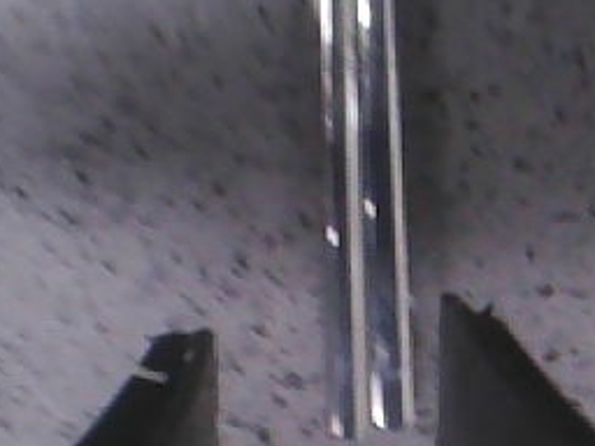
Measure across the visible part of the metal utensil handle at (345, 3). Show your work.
Actual span ≈ 1.2 cm
Opposite edges: (317, 5), (391, 2)
Span in pixels = √((391 − 317)² + (5 − 2)²) = 74 px
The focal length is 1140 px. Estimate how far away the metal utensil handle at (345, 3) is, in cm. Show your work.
Depth = focal length × actual span ÷ span in pixels = 1140 × 1.2 ÷ 74 = 18.5 cm
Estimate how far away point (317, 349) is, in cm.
18.9
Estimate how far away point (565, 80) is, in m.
0.186
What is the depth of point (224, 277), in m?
0.183
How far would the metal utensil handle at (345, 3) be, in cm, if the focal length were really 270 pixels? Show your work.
Depth = focal length × actual span ÷ span in pixels = 270 × 1.2 ÷ 74 = 4.4 cm
